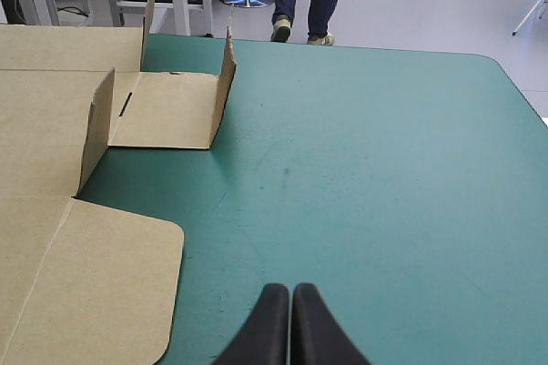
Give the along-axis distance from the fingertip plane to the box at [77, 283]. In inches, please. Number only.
7.1

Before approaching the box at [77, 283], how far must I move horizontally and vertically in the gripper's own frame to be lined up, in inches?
left by 5.9 / down by 4.0

